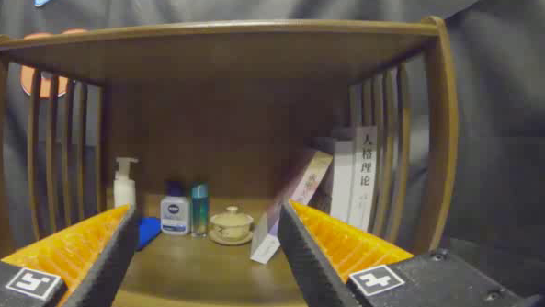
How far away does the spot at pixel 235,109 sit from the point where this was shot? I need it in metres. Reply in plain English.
The depth of the spot at pixel 235,109 is 0.572m.
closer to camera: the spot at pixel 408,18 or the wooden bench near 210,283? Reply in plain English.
Of the spot at pixel 408,18 and the wooden bench near 210,283, the shallower in depth is the wooden bench near 210,283.
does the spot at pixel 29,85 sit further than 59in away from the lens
nope
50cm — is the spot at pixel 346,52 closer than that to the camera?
yep
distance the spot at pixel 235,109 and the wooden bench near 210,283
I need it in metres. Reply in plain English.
The Euclidean distance from the spot at pixel 235,109 to the wooden bench near 210,283 measures 0.371m.
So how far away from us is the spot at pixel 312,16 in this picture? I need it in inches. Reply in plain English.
In camera coordinates, the spot at pixel 312,16 has a depth of 38.3in.
